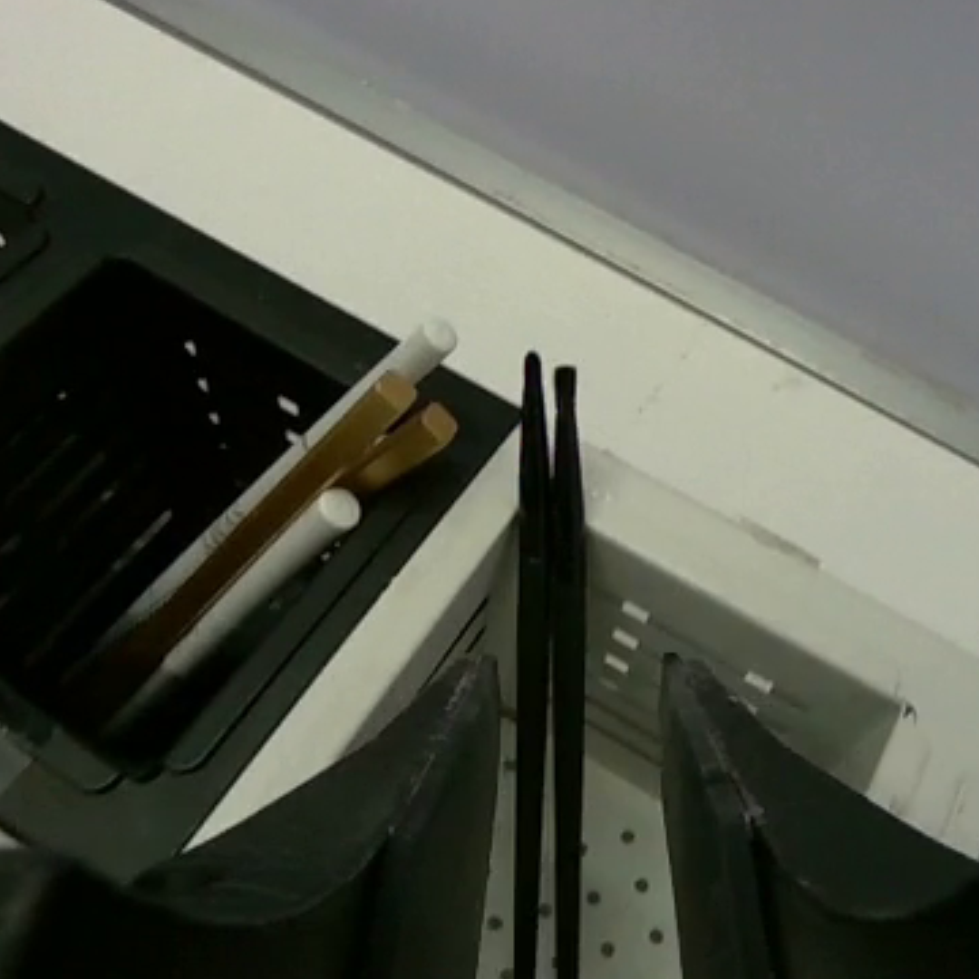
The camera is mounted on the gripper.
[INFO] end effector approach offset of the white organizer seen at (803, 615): 3 centimeters.
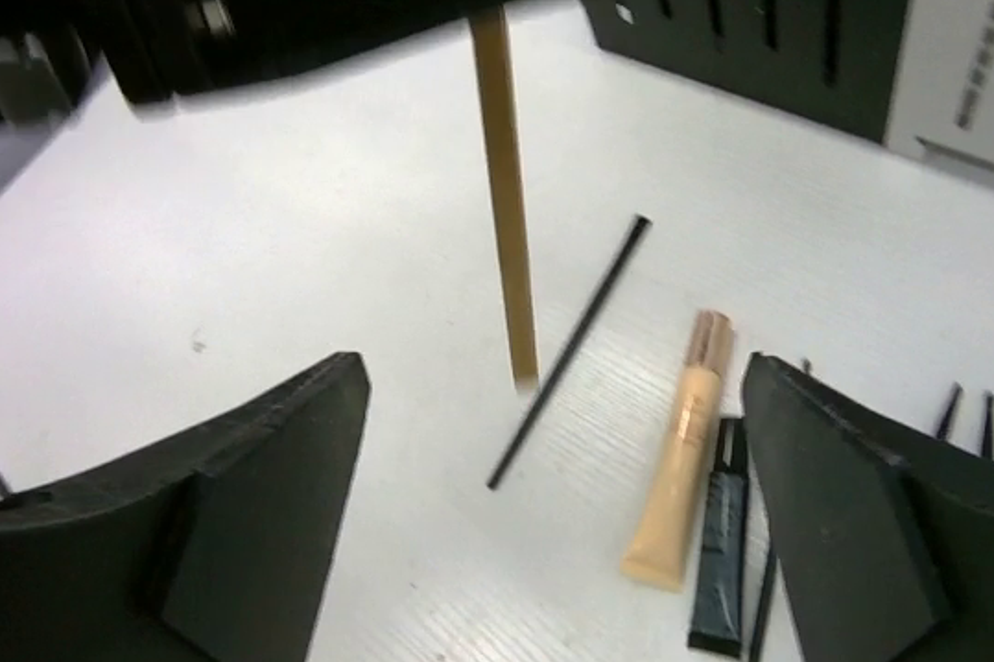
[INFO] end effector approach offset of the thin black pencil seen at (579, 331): 14 centimeters.
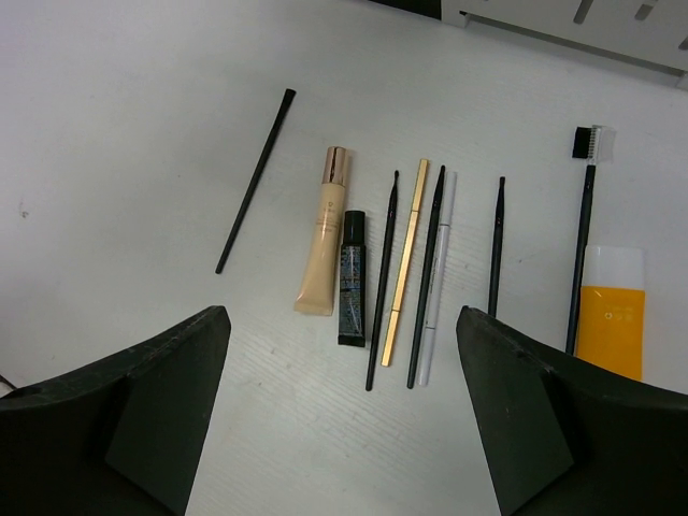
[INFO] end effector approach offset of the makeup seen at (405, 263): 11 centimeters.
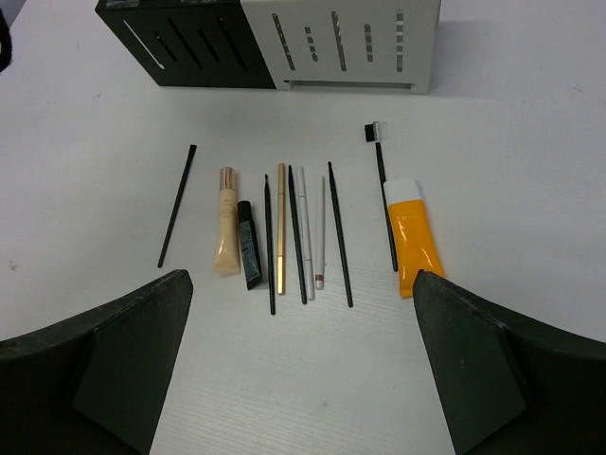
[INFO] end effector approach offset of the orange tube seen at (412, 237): 14 centimeters.
